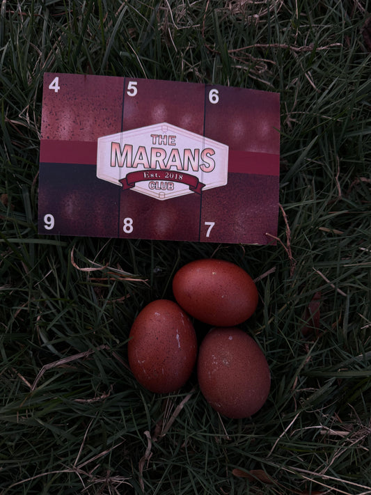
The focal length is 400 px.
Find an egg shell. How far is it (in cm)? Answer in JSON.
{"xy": [162, 347], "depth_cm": 23.0}
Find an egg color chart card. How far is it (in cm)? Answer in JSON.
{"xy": [157, 161], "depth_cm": 26.0}
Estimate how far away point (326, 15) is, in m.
0.275
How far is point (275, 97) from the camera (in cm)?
27.0
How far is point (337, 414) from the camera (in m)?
0.258
